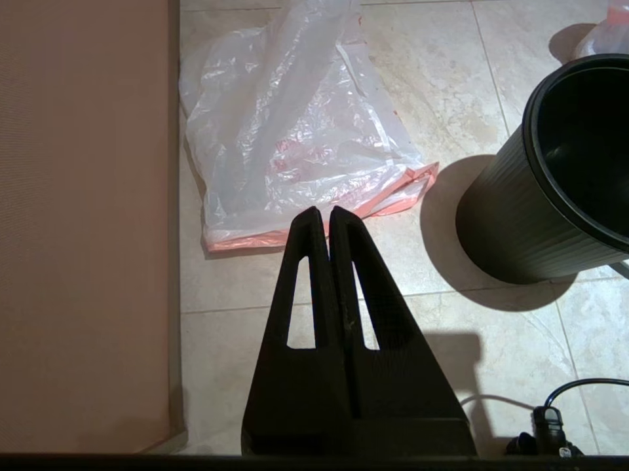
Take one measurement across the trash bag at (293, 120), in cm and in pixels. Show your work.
True size: about 37.4 cm
Opposite edges: (190, 151), (387, 93)
Size in the image = sqrt((387 - 190)^2 + (151 - 93)^2) = 205 px
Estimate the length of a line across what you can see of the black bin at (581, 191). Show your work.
True size: about 25.6 cm
Opposite edges: (581, 59), (581, 270)
Size in the image = 270 - 59 = 211 px
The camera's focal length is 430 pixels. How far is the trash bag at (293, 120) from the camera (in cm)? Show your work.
Depth = focal length * true size / size in the image = 430 * 37.4 / 205 = 78.4 cm
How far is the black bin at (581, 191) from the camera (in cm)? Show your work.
Depth = focal length * true size / size in the image = 430 * 25.6 / 211 = 52.2 cm
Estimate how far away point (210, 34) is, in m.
0.82
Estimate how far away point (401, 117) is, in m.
0.79
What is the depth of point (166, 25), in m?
0.71
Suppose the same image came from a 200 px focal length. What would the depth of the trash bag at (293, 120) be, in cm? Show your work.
Depth = focal length * true size / size in the image = 200 * 37.4 / 205 = 36.5 cm
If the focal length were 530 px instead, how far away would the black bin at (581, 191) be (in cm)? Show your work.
Depth = focal length * true size / size in the image = 530 * 25.6 / 211 = 64.3 cm
